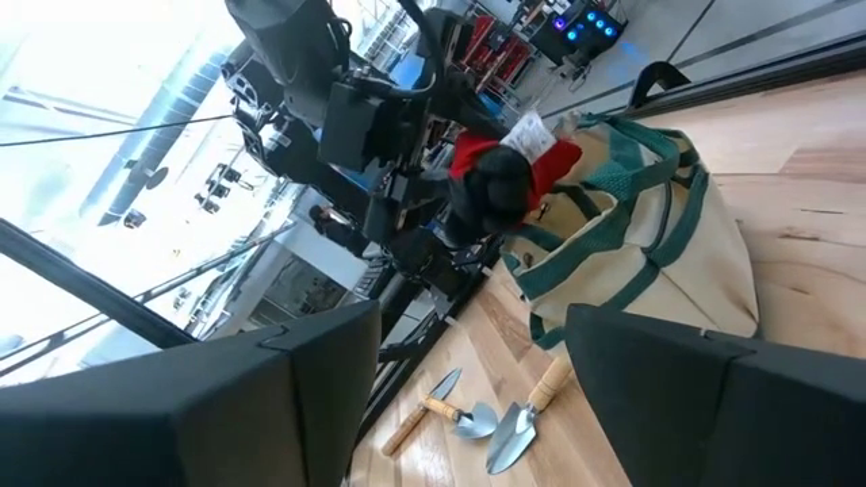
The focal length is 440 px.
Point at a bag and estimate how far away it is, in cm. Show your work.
Location: (629, 245)
Endpoints: (507, 239), (733, 221)
Span in the image = sqrt((733 - 507)^2 + (239 - 221)^2) = 227 px
True span ≈ 12.7 cm
Depth = focal length * true span / span in the image = 440 * 12.7 / 227 = 24.6 cm
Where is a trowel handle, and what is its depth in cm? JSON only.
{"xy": [555, 378], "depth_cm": 38.4}
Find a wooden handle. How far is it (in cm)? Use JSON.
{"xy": [416, 417], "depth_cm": 63.3}
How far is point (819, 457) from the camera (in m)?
0.05
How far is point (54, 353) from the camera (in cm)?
331.9
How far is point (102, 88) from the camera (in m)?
3.06
